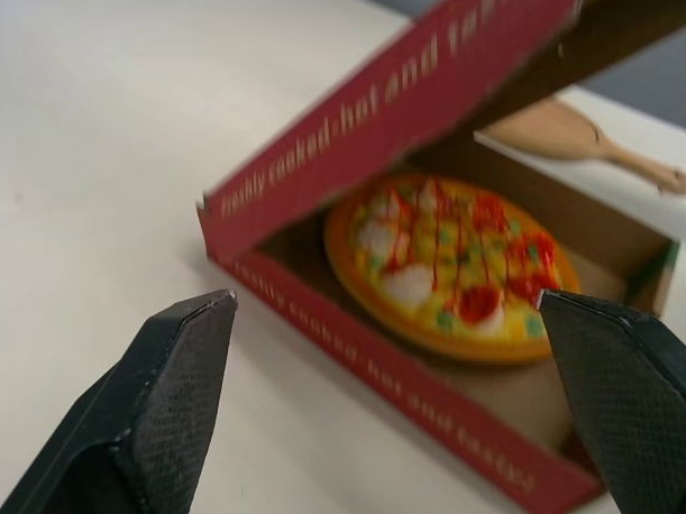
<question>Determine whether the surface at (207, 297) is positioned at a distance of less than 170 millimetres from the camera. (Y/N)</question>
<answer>Y.</answer>
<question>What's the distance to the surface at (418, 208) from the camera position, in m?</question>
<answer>0.309 metres.</answer>
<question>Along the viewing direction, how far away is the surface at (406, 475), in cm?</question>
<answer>18.5 centimetres.</answer>
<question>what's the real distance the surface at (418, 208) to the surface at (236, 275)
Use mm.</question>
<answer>136 millimetres.</answer>
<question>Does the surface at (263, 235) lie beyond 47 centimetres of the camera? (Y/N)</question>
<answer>N.</answer>
